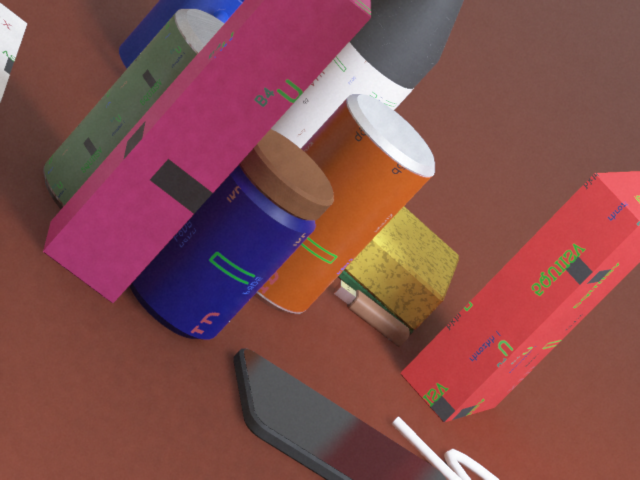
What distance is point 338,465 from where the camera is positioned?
128.3cm

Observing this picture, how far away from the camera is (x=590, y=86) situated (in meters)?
2.423

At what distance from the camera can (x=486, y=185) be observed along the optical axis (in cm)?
190.3

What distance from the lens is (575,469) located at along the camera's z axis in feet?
5.115

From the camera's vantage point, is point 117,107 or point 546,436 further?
point 546,436

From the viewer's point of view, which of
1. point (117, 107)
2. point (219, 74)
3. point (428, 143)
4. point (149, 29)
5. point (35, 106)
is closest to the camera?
point (219, 74)

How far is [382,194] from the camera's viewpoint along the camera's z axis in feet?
4.501

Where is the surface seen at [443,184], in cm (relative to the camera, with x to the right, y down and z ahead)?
(9.3, -4.2, 182.5)

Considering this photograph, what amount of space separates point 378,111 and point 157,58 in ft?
0.553

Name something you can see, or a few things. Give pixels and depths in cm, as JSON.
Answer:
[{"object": "sponge", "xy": [404, 270], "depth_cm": 151.0}, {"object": "can", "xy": [364, 192], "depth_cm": 136.9}]

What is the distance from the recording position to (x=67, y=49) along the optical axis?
1.488 m

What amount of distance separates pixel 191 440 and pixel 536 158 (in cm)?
91.6

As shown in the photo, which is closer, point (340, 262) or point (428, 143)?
point (340, 262)

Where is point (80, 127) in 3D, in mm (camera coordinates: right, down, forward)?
(-128, -60, 1304)

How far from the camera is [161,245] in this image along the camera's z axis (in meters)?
1.244

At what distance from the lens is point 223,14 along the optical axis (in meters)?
1.496

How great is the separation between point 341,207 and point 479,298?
0.400ft

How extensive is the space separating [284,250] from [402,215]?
0.320 meters
